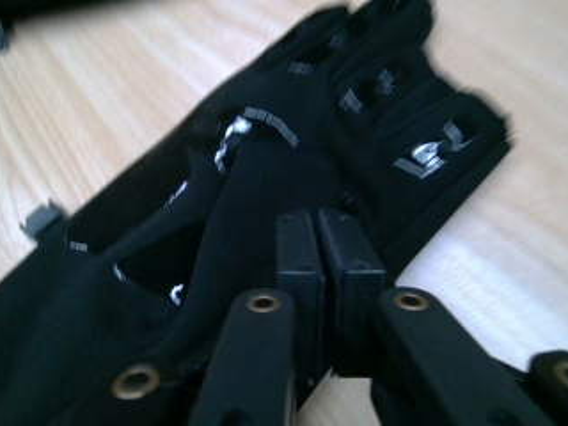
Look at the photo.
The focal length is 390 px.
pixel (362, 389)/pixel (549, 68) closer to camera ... pixel (362, 389)
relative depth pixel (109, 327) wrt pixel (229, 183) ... -2.1 centimetres
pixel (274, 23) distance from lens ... 17.7 centimetres
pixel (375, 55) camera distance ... 15.6 centimetres
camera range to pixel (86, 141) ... 15.4 centimetres
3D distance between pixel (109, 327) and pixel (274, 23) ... 14.5 centimetres
